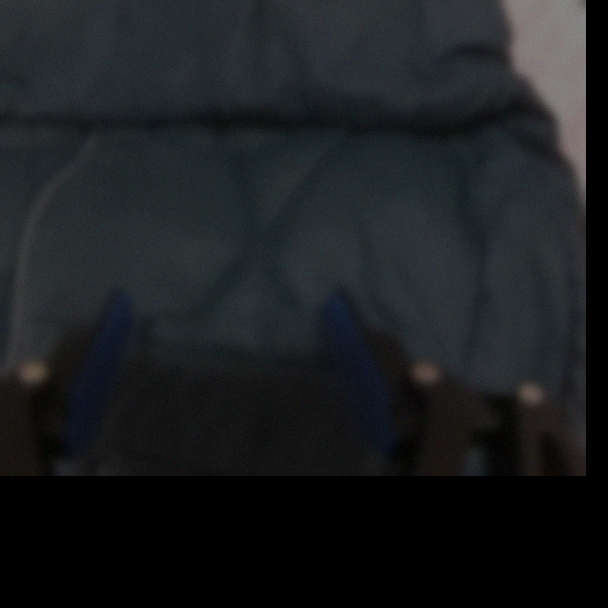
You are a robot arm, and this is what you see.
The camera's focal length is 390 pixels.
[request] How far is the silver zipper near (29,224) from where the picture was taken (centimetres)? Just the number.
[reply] 17
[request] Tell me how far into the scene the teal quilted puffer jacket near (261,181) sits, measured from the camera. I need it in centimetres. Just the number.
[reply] 17
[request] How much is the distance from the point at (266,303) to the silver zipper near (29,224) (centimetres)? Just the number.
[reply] 13
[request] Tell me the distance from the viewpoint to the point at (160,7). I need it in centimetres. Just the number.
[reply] 20
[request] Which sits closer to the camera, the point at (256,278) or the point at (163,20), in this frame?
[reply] point at (256,278)
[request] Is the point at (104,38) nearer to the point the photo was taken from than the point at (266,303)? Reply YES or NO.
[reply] NO
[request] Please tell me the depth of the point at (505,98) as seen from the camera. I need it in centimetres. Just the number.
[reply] 16
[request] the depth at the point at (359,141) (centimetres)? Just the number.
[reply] 18
